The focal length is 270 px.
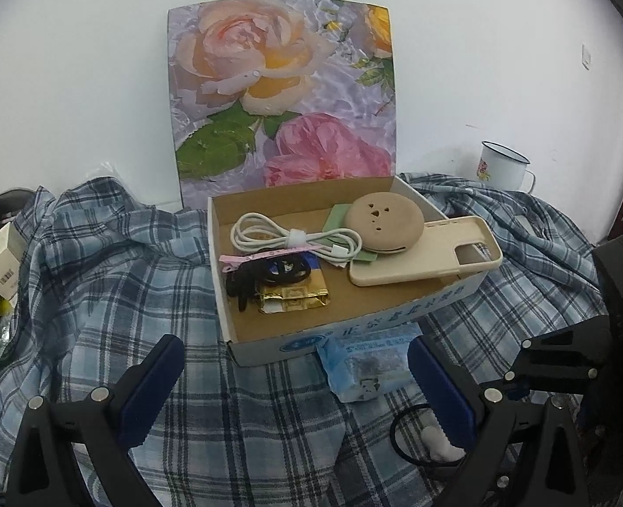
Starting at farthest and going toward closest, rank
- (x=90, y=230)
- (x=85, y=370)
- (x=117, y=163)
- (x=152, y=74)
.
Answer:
(x=117, y=163), (x=152, y=74), (x=90, y=230), (x=85, y=370)

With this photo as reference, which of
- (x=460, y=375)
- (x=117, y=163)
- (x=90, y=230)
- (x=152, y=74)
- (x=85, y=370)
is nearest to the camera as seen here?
(x=460, y=375)

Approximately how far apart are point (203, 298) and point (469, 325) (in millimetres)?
241

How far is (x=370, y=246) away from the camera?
0.791 ft

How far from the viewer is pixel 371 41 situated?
274 mm

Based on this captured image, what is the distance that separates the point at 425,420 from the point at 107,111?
0.485m

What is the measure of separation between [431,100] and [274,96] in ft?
0.954

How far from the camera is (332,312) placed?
0.713ft

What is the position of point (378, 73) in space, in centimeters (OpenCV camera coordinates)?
(9.2, -24.1, 29.7)

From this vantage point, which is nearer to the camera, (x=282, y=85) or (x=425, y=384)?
(x=425, y=384)

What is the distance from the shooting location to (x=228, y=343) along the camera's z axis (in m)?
0.148

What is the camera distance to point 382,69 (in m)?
0.296

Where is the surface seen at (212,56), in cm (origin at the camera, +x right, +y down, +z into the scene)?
(-11.4, -23.7, 24.4)

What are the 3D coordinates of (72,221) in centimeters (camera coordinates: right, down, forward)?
(-25.7, -3.6, 20.5)

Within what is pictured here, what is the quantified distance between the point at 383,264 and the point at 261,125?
0.702ft

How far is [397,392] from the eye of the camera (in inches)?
6.52

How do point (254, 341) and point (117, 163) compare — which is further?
point (117, 163)

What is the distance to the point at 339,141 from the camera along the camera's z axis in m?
0.328

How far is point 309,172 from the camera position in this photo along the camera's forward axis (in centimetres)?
33.6

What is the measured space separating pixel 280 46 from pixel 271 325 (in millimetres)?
313

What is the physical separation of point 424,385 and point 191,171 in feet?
1.055

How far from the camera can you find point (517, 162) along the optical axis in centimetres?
35.2
